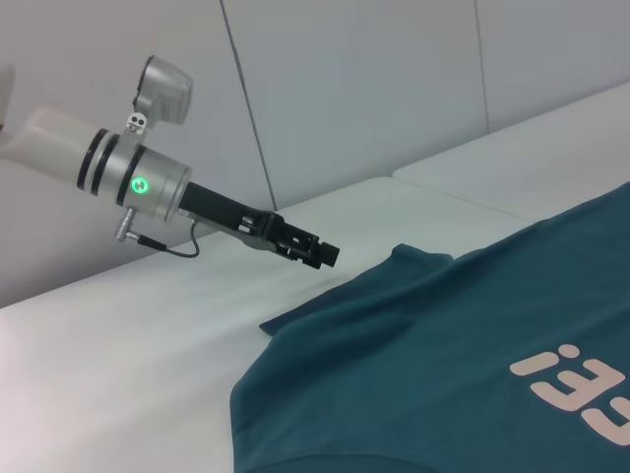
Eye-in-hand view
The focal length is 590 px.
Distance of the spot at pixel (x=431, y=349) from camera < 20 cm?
no
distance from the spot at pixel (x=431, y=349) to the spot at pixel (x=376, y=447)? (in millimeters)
Best guess: 109 mm.
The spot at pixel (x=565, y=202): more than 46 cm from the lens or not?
yes
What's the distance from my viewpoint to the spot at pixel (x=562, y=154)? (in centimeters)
Looks like 81.6 cm.
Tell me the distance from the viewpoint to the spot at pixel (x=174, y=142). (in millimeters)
Looks like 814 mm.
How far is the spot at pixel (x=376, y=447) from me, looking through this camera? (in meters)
Looks like 0.375 m.
